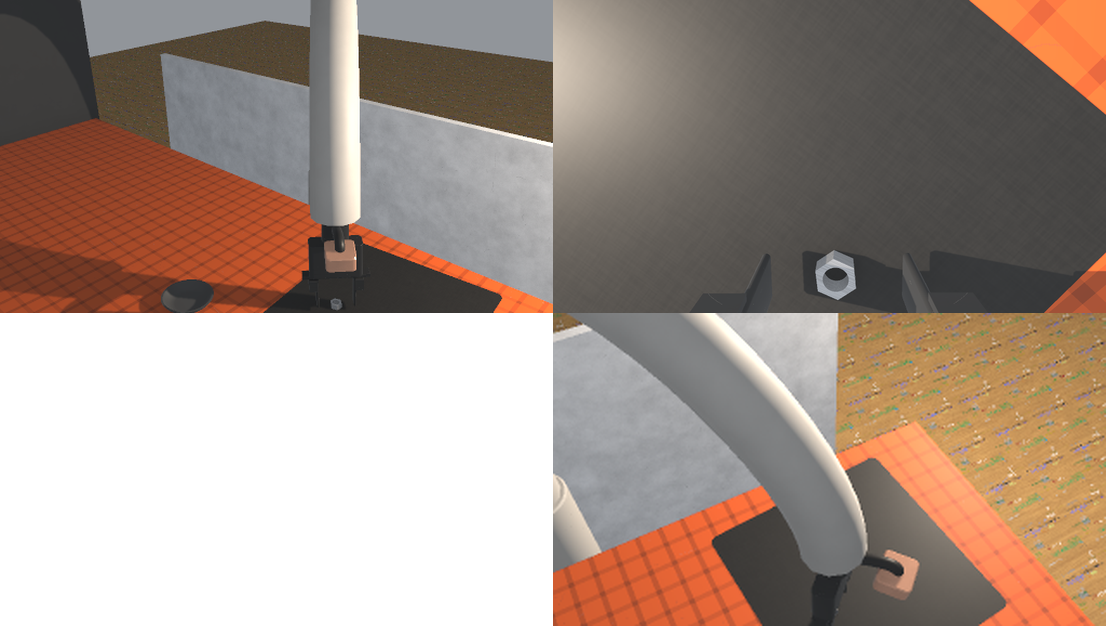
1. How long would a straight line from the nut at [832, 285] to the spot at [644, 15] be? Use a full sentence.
The 3D distance between the nut at [832, 285] and the spot at [644, 15] comes to 0.135 m.
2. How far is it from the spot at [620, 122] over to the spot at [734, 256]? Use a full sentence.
A straight line from the spot at [620, 122] to the spot at [734, 256] would be 0.075 m long.
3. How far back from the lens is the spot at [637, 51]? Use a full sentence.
The scene depth at the spot at [637, 51] is 0.130 m.
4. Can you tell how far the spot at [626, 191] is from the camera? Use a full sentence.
The spot at [626, 191] is at a depth of 0.140 m.
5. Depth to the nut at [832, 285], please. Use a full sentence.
The distance from the camera to the nut at [832, 285] is 0.138 m.
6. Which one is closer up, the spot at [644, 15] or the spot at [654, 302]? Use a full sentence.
In the comparison between the spot at [644, 15] and the spot at [654, 302], the closer to the camera is the spot at [644, 15].
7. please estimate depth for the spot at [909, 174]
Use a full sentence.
The range from the camera to the spot at [909, 174] is 0.133 m.
